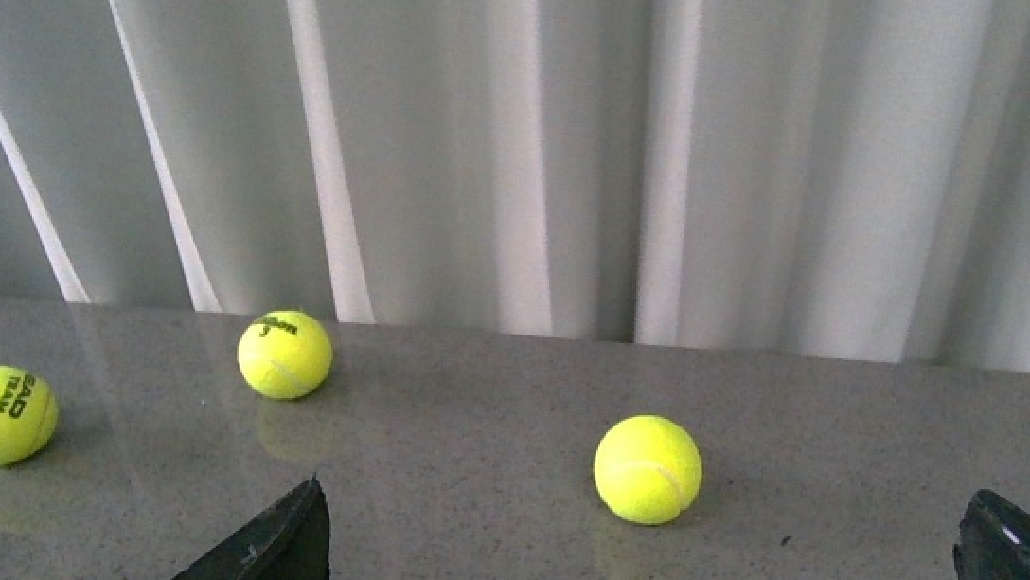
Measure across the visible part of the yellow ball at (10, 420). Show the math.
Actual size ≈ 6.7 cm
Edges: (10, 366), (10, 463)
Size in the image = 463 − 366 = 97 px
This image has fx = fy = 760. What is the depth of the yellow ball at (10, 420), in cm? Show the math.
Depth = focal length × actual size ÷ size in the image = 760 × 6.7 ÷ 97 = 52.5 cm
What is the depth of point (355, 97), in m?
0.581
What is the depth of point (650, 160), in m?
0.600
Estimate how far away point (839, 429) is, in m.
0.573
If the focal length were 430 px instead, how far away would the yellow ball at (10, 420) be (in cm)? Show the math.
Depth = focal length × actual size ÷ size in the image = 430 × 6.7 ÷ 97 = 29.7 cm
